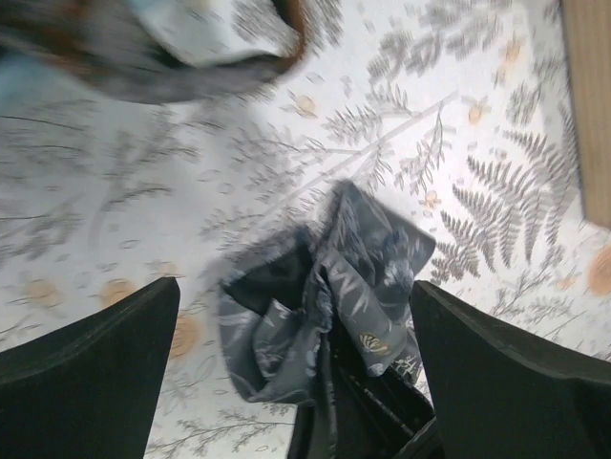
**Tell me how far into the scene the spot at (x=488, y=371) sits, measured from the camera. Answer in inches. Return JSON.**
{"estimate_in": 3.5}

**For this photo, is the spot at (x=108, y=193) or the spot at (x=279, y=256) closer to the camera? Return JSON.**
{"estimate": "spot at (x=108, y=193)"}

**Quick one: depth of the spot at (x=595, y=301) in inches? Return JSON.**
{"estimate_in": 13.1}

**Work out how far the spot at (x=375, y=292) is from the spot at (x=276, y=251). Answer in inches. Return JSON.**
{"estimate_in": 2.4}

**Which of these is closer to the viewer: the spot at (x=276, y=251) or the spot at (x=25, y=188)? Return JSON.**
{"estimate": "spot at (x=25, y=188)"}

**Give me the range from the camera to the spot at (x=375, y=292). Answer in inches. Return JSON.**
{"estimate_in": 8.8}

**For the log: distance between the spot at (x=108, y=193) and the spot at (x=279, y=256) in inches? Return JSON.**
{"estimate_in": 3.9}

